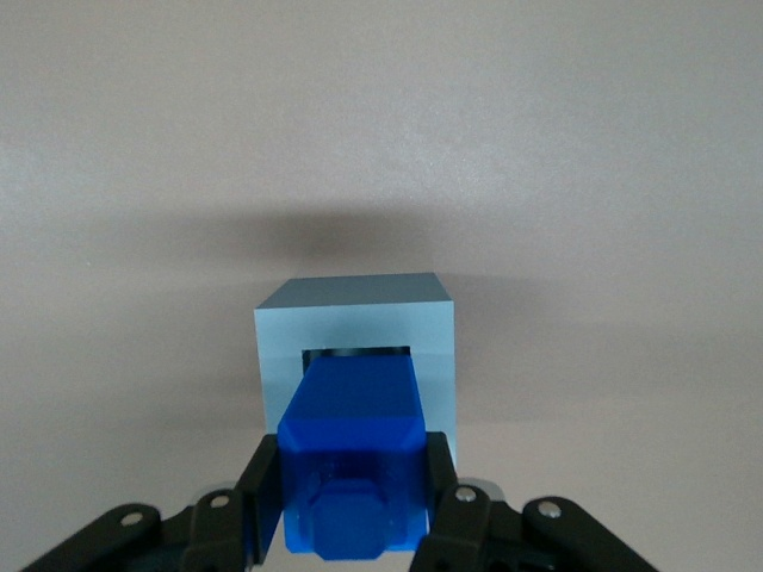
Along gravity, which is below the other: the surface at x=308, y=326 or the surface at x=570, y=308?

surface at x=570, y=308

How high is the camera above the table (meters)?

0.282

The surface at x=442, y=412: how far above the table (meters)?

0.077

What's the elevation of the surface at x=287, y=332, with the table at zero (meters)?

0.078

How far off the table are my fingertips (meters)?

0.139

